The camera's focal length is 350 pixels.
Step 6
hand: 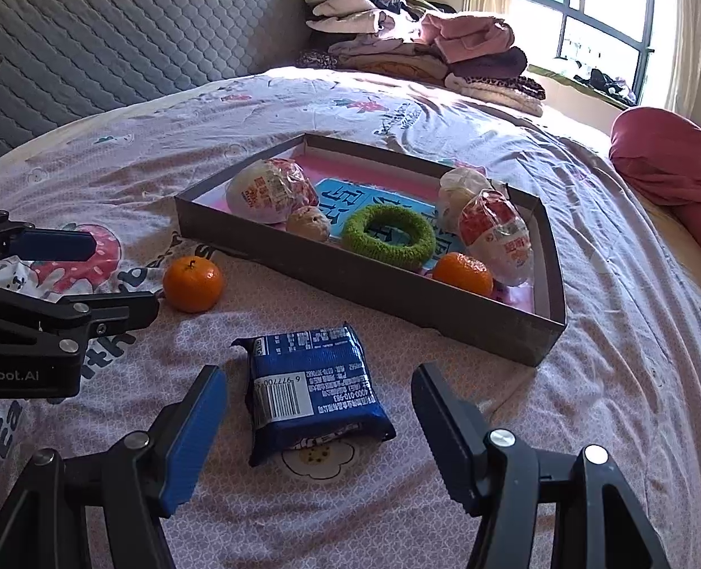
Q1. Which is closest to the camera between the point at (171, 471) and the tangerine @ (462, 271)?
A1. the point at (171, 471)

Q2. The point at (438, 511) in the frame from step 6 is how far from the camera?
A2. ~0.129 m

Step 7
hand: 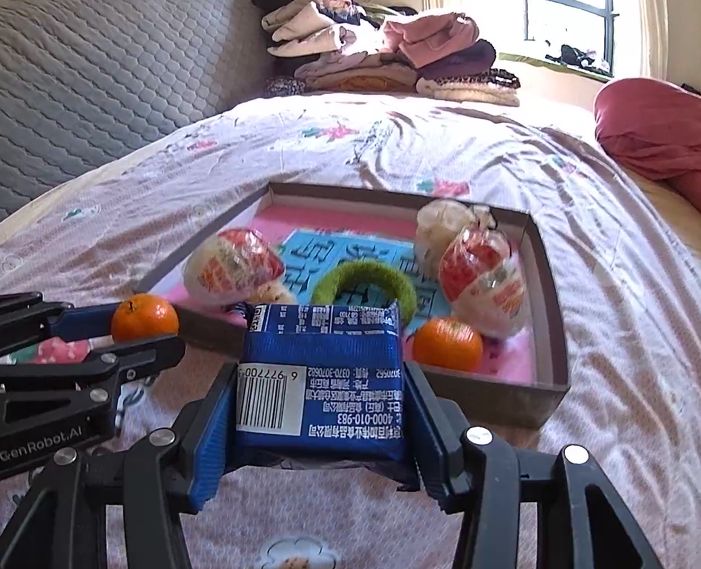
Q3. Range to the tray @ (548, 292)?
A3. ~0.227 m

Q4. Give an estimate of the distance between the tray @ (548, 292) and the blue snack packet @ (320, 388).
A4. ~0.205 m

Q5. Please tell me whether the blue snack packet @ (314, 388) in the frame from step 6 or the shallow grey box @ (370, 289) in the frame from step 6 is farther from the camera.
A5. the shallow grey box

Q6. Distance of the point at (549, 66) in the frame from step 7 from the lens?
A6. ~1.965 m

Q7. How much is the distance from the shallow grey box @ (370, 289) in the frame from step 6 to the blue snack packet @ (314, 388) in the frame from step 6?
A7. ~0.087 m

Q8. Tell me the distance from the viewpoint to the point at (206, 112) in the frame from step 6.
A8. ~0.539 m

